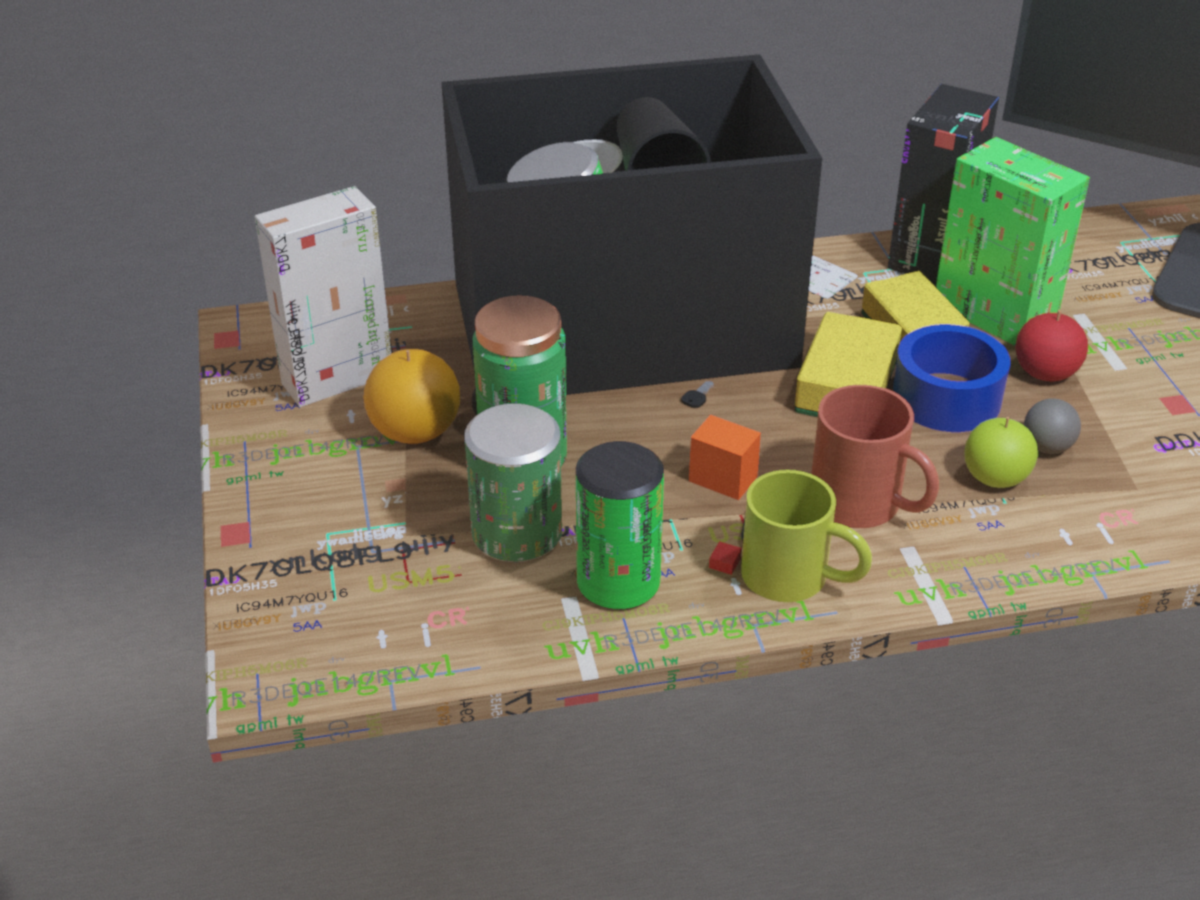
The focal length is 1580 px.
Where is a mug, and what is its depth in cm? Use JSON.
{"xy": [794, 550], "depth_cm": 119.8}
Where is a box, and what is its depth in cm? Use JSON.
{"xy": [933, 173], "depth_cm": 151.1}
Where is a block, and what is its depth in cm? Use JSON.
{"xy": [724, 457], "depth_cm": 130.7}
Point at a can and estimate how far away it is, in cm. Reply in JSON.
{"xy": [619, 524], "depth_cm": 116.6}
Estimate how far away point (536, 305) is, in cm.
128.8
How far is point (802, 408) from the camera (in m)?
1.413
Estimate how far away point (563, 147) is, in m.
1.391
